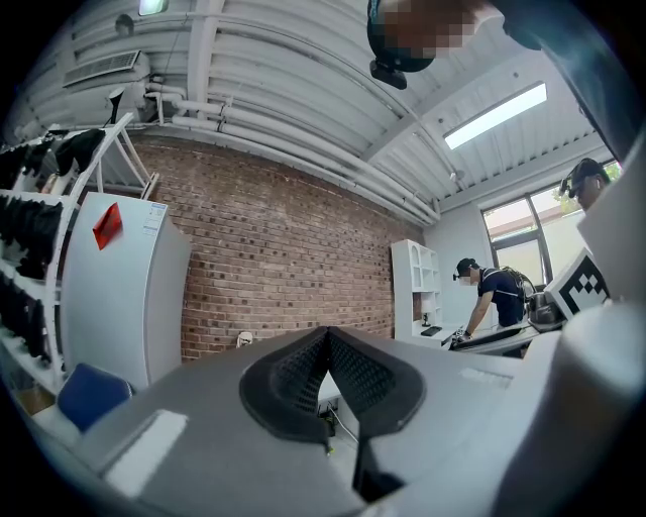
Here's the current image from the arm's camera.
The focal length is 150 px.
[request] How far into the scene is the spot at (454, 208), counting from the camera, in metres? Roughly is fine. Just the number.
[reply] 2.1
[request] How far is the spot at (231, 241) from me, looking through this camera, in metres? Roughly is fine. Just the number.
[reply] 1.0
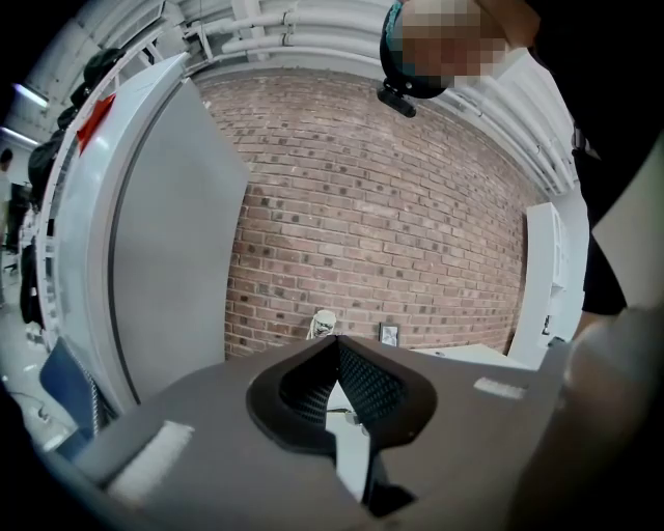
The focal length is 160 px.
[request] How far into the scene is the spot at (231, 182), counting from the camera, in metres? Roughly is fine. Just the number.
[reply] 0.5
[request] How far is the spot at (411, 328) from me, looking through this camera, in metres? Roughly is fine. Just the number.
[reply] 0.7
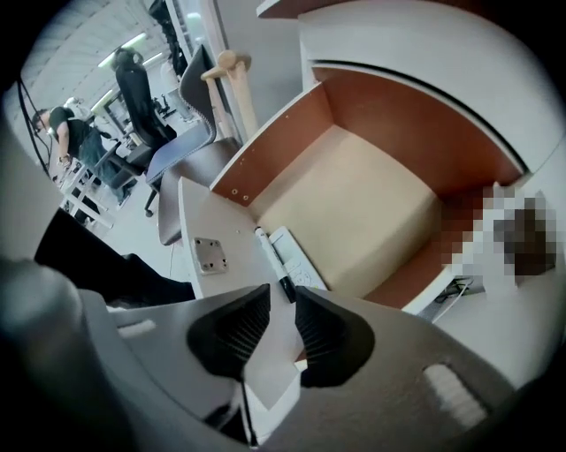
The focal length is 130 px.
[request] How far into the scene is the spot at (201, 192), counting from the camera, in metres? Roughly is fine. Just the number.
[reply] 0.2
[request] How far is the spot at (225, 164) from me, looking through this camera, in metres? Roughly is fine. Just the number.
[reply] 0.4
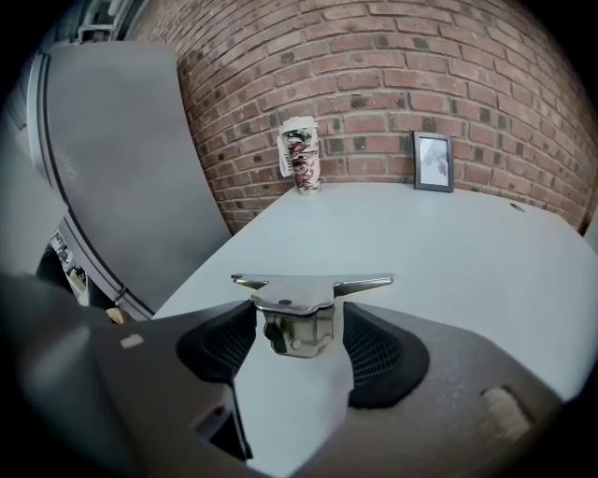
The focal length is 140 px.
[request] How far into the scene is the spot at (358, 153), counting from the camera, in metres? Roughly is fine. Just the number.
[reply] 0.3
